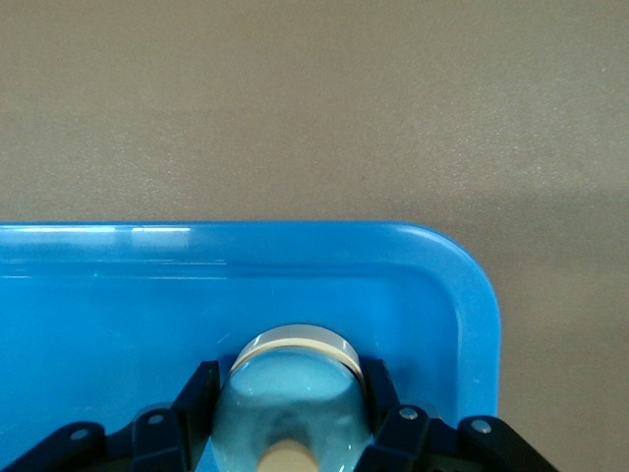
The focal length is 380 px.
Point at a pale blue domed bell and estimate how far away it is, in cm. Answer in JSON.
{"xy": [292, 403], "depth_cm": 12.5}
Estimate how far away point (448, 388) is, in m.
0.130
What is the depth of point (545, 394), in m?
0.155
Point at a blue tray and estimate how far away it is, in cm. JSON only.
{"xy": [432, 285], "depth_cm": 12.9}
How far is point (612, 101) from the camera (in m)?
0.143
